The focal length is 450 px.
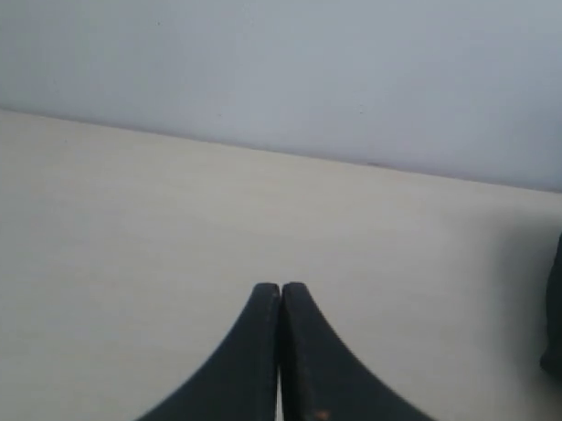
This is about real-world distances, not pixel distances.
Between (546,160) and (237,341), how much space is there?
0.71m

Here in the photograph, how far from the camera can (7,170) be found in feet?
1.75

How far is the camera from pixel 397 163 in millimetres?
687

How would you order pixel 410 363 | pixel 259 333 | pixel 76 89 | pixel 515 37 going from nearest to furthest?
pixel 259 333 → pixel 410 363 → pixel 515 37 → pixel 76 89

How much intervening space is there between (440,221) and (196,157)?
33.2 centimetres

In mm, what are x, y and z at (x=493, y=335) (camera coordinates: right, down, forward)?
(188, 110, 407)

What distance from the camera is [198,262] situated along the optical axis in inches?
17.18

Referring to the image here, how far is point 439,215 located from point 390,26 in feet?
0.82

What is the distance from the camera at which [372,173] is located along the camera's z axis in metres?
0.65

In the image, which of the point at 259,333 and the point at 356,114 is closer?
the point at 259,333

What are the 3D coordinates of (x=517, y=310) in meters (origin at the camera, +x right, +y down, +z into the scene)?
(0.225, 0.094, 0.439)

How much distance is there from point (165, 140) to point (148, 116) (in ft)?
0.17

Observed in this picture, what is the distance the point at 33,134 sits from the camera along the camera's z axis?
616 mm

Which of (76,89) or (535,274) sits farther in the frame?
(76,89)

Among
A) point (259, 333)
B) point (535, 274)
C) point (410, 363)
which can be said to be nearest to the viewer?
point (259, 333)

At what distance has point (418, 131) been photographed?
2.138 ft

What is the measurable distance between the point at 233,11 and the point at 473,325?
45.9 centimetres

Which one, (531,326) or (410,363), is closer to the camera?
(410,363)

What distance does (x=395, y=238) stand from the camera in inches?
20.25

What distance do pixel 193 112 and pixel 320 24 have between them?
224mm

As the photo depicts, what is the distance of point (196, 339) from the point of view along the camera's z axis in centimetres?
35.9

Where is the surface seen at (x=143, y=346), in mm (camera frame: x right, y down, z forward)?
(-104, 103, 348)

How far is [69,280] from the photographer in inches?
15.53
